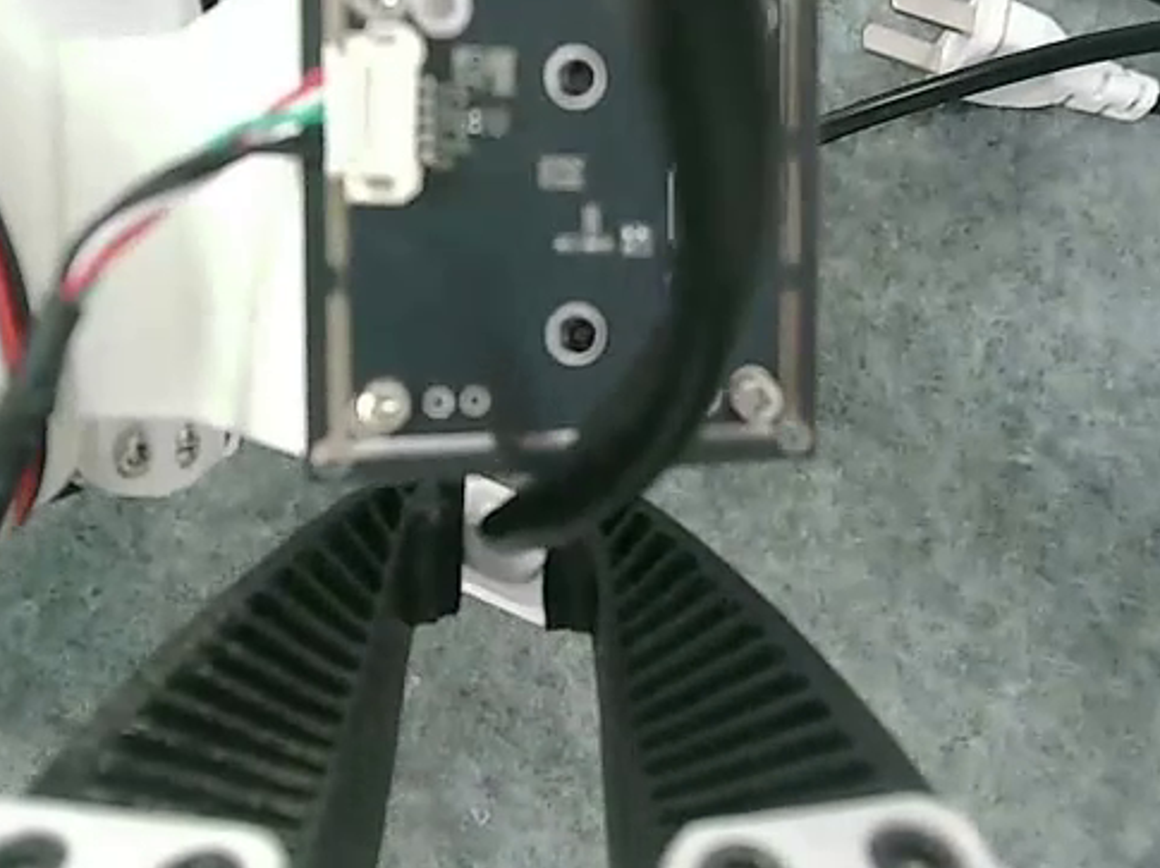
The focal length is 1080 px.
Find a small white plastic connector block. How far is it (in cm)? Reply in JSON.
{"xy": [374, 70], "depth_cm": 8.1}
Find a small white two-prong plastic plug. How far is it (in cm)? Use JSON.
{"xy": [991, 27], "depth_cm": 19.2}
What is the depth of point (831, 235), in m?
0.21
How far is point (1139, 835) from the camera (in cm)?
20.2
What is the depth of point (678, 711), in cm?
9.0
